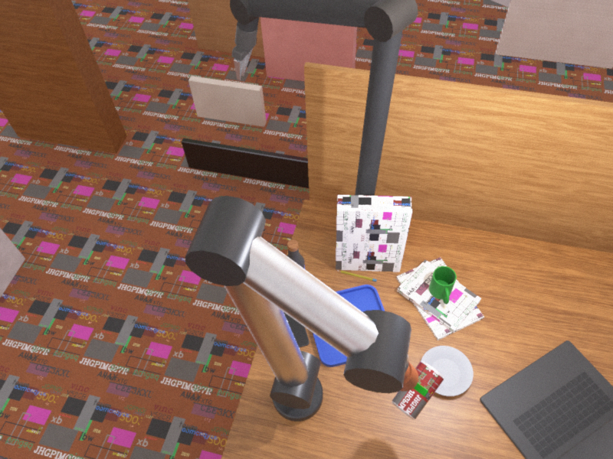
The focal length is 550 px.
Input: Please tell me the depth of the laptop near (556, 408) as seen from the camera.
[A] 1.48 m [B] 2.67 m [C] 0.81 m
Output: A
Input: Compare the box near (372, 232) with the can near (413, 398): which one is closer to the camera?
[A] the box [B] the can
Output: B
Input: Report the depth value at the book near (436, 306).
[A] 1.64 m [B] 1.00 m
Output: A
Input: Which one is more in the foreground, the spot at (372, 265) or the spot at (492, 403)?
[A] the spot at (492, 403) [B] the spot at (372, 265)
Output: A
Input: Say whether the spot at (596, 390) sits closer to the lens than the spot at (426, 216) does.
[A] Yes [B] No
Output: A
Input: Depth of the spot at (372, 256) from the viewer?
[A] 1.69 m [B] 3.21 m
Output: A
Input: What distance separates the spot at (347, 185) from the camera?
[A] 0.38 m [B] 1.98 m [C] 1.15 m [D] 0.66 m
Output: B
